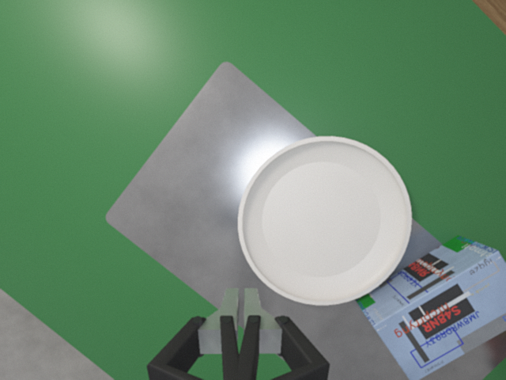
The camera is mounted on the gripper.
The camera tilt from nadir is 7°.
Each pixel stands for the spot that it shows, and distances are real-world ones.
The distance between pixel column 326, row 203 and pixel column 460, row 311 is 0.14 m.
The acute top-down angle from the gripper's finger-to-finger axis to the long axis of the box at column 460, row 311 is 35°.
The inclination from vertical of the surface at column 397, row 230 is 58°.
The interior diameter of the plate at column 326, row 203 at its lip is 0.16 m.
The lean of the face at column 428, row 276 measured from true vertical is 0°.
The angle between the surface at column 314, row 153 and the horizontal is 23°.
